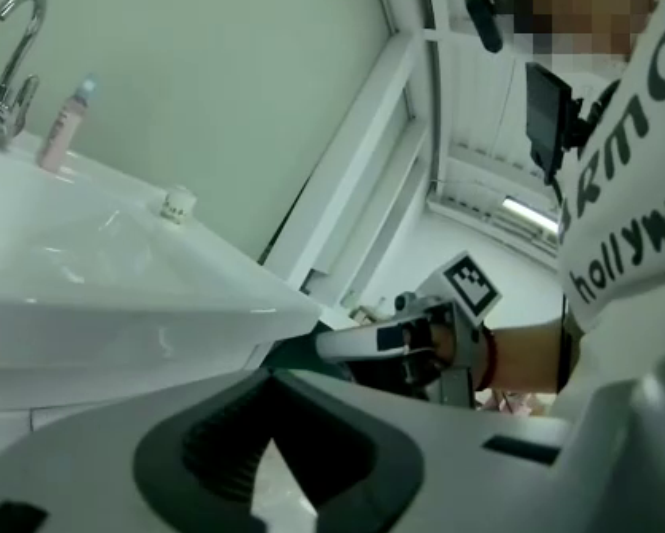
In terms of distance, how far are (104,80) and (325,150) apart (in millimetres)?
1188

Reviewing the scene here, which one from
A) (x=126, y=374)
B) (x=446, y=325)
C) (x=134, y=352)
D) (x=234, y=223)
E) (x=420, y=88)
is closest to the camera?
(x=134, y=352)

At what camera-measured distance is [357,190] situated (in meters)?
1.95

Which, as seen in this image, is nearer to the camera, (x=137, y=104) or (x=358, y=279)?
(x=137, y=104)

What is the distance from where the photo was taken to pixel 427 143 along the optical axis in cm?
265.2

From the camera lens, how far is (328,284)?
2.27 m

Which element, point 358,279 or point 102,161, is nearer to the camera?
point 102,161

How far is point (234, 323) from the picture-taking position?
0.20 metres

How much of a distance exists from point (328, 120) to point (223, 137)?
0.72 meters

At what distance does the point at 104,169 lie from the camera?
333mm

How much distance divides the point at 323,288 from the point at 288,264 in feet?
3.14

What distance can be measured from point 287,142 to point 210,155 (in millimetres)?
436

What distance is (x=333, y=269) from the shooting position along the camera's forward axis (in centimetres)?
227.7

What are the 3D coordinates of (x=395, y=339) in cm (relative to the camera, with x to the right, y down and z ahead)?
(5.4, 6.1, 20.3)

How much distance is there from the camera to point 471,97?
76.91 inches

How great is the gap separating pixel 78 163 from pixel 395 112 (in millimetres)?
2258

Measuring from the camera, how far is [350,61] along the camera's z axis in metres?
1.15

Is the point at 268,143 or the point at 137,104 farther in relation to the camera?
the point at 268,143

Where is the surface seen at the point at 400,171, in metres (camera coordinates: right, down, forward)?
(0.669, -0.895, 2.236)

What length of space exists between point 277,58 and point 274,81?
10.1 cm

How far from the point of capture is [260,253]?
4.451ft

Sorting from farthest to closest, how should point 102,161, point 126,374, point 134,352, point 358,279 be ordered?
point 358,279 → point 102,161 → point 126,374 → point 134,352

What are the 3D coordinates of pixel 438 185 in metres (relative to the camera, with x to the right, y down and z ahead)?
(1.672, -1.221, 3.625)
